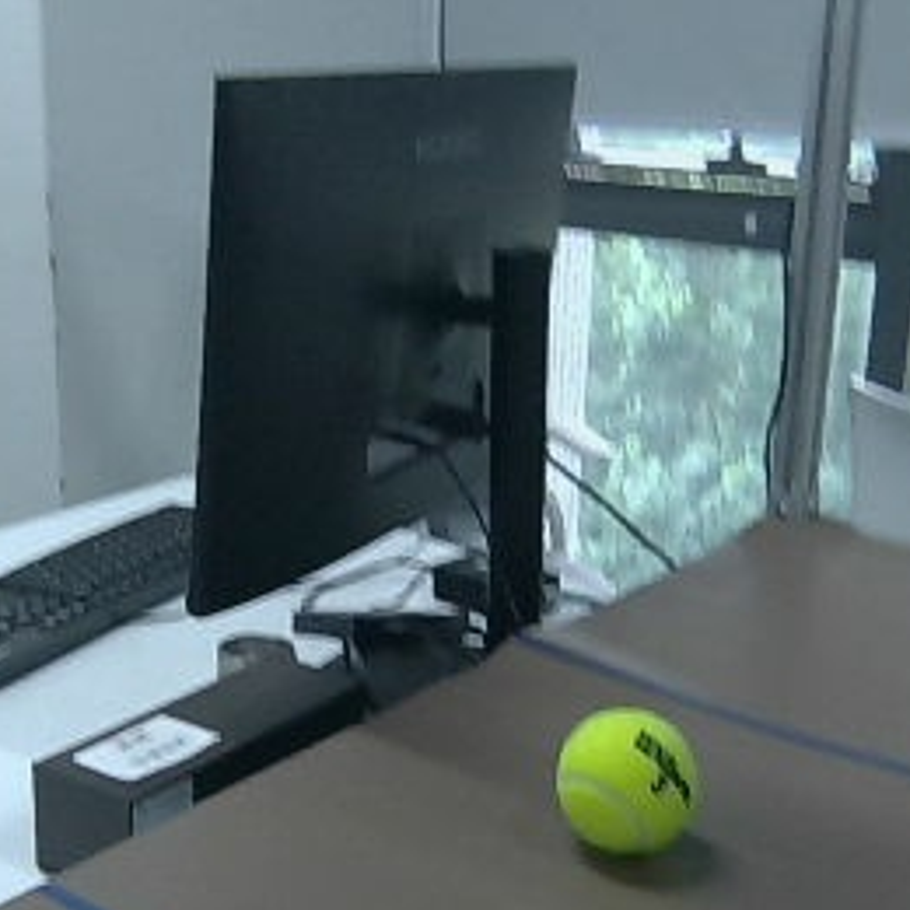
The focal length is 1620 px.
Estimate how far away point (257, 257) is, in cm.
94.1
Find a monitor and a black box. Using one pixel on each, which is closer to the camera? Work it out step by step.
Monitor: at (383, 204), depth ≈ 105.6 cm
Black box: at (131, 775), depth ≈ 93.6 cm
Compare the depths: 93.6 < 105.6
Closer: black box
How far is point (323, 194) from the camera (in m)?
0.989
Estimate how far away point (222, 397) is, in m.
0.949
